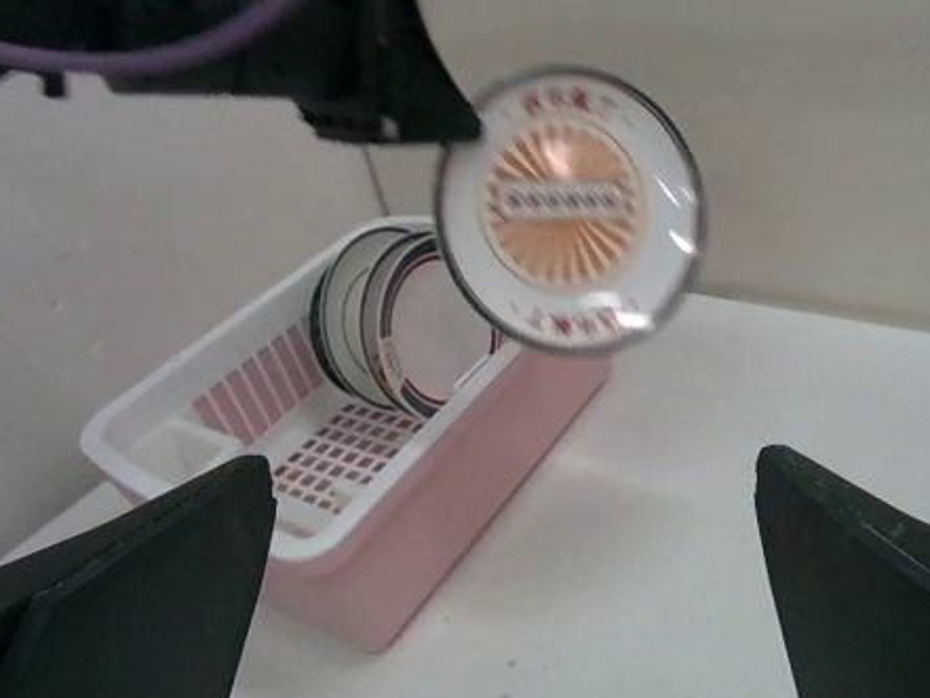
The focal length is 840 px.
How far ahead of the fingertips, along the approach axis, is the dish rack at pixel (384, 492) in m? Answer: I'd say 0.206 metres.
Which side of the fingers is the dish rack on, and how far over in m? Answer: Roughly 0.097 metres left.
